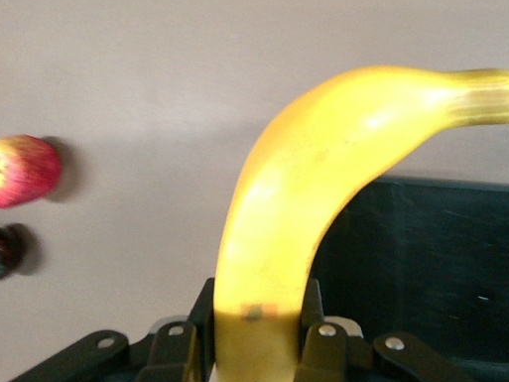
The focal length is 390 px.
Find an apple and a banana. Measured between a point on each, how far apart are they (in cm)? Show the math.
Apple: at (14, 171), depth ≈ 36.1 cm
Banana: at (353, 126), depth ≈ 12.3 cm
Offset in the image plane ≈ 27.9 cm
Depth offset = 36.1 - 12.3 = 23.8 cm
Total distance = √(offset in the image plane² + depth offset²) = √(27.9² + 23.8²) = 36.7 cm
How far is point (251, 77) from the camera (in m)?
0.37
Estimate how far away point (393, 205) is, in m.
0.36
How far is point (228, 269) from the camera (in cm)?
13.1
